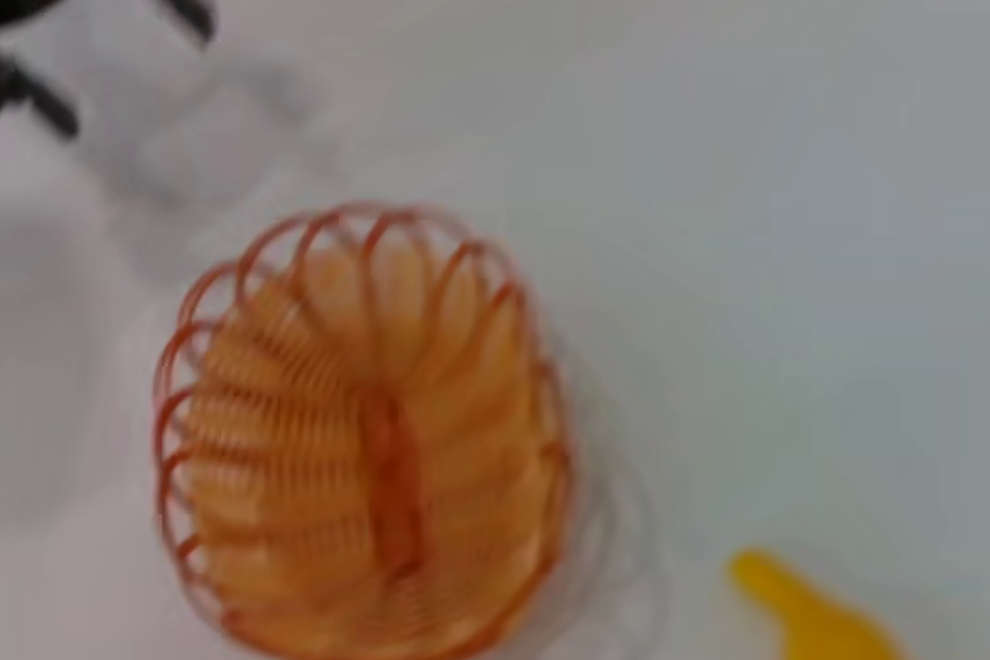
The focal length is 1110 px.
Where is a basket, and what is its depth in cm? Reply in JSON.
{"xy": [360, 434], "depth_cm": 37.7}
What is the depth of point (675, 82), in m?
0.473
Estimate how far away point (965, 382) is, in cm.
36.4
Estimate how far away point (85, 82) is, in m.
0.528
